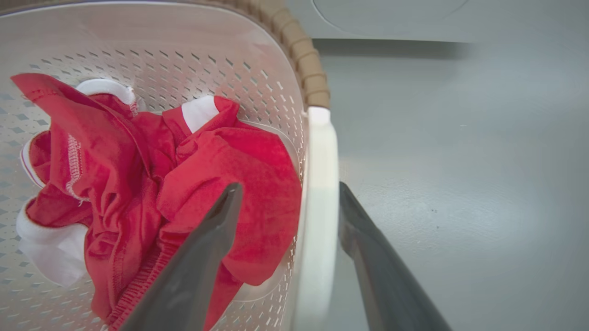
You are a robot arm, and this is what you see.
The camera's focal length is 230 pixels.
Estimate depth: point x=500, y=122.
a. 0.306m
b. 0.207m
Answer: b
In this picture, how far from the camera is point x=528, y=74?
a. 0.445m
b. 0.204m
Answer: b
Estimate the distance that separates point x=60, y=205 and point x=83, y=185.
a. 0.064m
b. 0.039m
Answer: b
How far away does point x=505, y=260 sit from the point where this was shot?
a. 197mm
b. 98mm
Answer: a
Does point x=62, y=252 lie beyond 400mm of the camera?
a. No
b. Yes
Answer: a
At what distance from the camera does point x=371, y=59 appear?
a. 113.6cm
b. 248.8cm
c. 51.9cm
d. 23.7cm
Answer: d
